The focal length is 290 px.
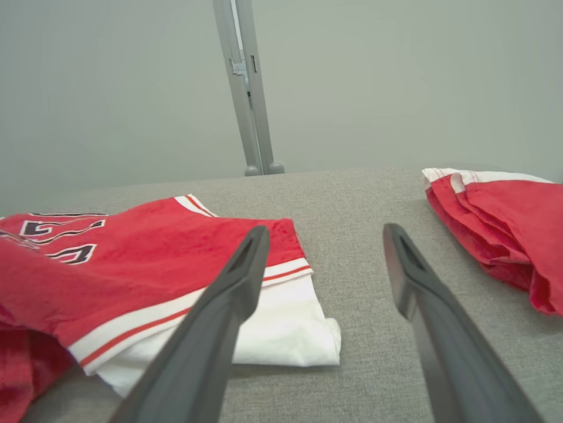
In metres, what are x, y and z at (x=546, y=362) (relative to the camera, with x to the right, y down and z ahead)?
(0.168, 0.096, 0.161)

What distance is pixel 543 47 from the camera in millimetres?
559

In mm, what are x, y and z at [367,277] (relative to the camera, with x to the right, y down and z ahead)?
(71, 55, 233)

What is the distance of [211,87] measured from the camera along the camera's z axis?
2.007 feet

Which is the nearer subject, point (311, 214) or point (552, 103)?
point (311, 214)

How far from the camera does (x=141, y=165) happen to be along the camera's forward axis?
712 mm

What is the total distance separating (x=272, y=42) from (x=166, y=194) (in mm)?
375

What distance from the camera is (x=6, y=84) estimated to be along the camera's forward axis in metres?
0.617

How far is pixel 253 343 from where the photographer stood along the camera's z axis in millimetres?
185

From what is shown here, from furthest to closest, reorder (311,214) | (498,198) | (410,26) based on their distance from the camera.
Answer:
(410,26) > (311,214) > (498,198)

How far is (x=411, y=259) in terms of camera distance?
0.087m

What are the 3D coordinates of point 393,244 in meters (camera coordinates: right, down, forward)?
(0.037, 0.011, 0.093)

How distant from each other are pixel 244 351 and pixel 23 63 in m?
0.734

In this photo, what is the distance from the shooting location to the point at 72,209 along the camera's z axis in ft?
1.328

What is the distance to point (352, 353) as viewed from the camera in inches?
7.29

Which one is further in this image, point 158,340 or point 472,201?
point 472,201

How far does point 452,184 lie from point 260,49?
48.0 cm

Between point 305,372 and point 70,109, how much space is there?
720mm

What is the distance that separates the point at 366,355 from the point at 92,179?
767 mm

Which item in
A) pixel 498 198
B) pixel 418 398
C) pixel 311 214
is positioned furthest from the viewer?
pixel 311 214

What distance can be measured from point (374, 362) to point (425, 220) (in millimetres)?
164

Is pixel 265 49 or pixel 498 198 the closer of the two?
pixel 498 198

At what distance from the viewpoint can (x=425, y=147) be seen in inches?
26.76
